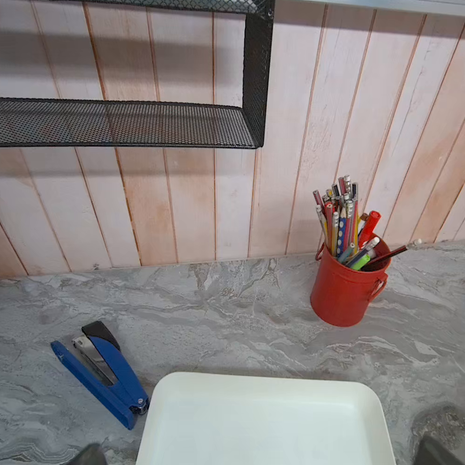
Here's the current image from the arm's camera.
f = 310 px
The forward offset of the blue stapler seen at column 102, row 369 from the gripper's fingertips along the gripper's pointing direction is 0.233 m.
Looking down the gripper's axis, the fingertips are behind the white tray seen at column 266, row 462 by 0.159 m.
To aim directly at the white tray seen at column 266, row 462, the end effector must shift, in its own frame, down.
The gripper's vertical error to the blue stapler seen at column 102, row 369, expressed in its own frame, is 0.185 m down.
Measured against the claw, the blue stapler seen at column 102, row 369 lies left.
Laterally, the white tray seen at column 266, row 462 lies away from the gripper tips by 0.007 m right.
